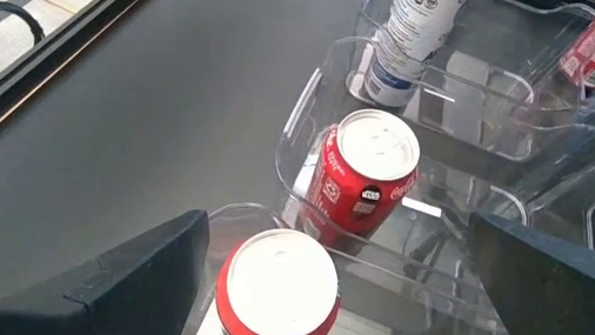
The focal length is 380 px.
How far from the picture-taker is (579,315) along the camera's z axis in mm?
70

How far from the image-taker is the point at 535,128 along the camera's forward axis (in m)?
0.37

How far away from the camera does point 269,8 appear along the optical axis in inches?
19.60

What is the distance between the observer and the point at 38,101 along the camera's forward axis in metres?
0.38

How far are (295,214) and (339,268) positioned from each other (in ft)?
0.20

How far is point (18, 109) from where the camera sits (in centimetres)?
36.8

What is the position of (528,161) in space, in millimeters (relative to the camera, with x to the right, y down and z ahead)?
(249, -6, 400)

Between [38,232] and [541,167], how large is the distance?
464 mm

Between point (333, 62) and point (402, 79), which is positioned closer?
point (333, 62)

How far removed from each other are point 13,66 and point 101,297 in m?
0.41

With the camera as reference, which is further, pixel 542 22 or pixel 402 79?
pixel 542 22

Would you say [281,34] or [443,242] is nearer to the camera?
[443,242]

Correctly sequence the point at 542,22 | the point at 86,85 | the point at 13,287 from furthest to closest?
1. the point at 542,22
2. the point at 86,85
3. the point at 13,287

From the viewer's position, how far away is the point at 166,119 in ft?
1.27

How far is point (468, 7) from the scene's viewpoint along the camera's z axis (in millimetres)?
555

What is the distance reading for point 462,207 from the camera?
37.3 centimetres

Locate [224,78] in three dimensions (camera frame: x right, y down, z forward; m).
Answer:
(-0.081, -0.099, 0.425)

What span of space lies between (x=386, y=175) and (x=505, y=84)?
1.142ft

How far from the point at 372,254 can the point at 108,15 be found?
39.8 cm

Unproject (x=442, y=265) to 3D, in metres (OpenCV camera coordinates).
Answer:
(0.131, 0.088, 0.340)

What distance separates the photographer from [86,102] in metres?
0.38

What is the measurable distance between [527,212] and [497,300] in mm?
339

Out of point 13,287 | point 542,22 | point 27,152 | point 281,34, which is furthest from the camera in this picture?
point 542,22
